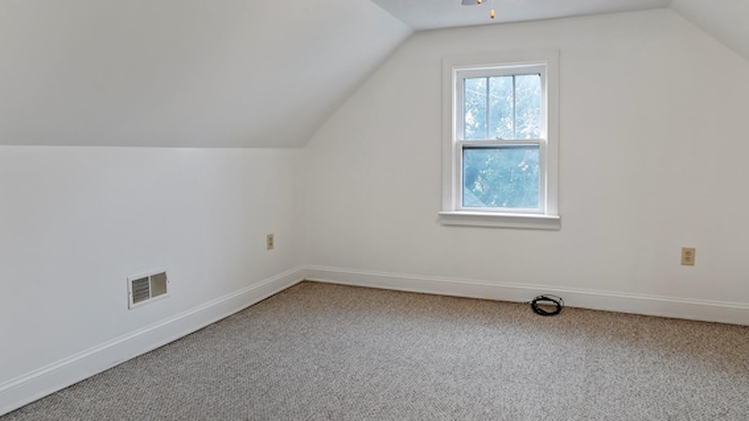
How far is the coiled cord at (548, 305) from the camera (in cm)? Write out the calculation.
Endpoints: (529, 305), (563, 305)
Real span ≈ 24.4 cm
Span in pixels = 563 - 529 = 34 px
Focal length ≈ 480 px
Distance = focal length · real span / span in pixels = 480 · 24.4 / 34 = 344.5 cm
